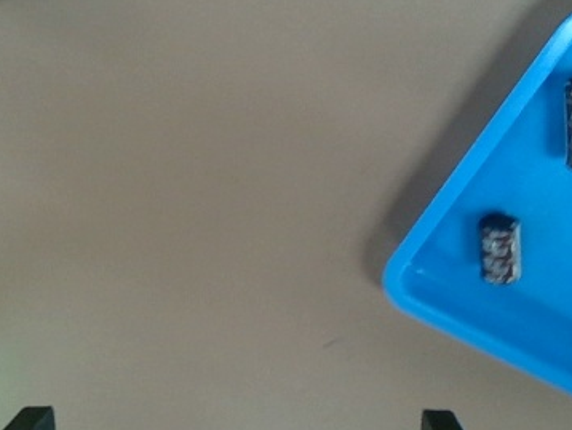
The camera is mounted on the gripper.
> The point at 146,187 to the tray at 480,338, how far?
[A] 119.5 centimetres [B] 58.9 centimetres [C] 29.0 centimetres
C
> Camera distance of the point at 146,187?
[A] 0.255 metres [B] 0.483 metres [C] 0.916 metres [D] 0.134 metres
B
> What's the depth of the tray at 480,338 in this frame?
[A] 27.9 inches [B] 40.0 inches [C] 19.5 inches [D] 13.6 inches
C
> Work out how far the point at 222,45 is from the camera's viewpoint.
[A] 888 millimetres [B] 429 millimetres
B
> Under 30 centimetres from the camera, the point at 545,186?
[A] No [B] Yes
A
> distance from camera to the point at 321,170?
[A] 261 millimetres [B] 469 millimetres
B
